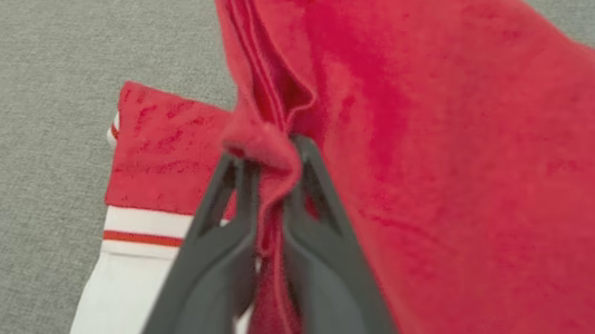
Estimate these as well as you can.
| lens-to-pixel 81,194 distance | 25.1 centimetres |
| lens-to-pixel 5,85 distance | 30.8 centimetres |
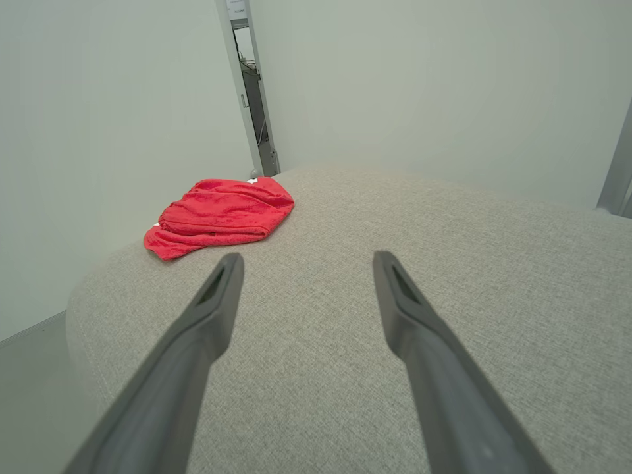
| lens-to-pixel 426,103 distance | 77.2 centimetres |
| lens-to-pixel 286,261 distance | 35.2 centimetres |
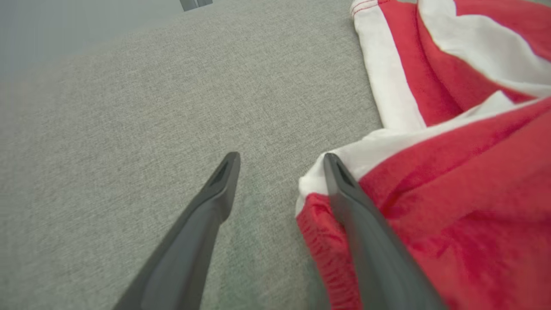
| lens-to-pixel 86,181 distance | 13.0 centimetres |
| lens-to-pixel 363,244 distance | 6.7 centimetres |
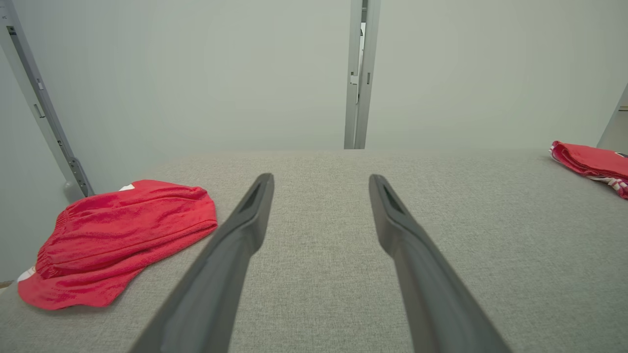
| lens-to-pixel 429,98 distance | 79.7 centimetres |
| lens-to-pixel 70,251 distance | 23.8 centimetres |
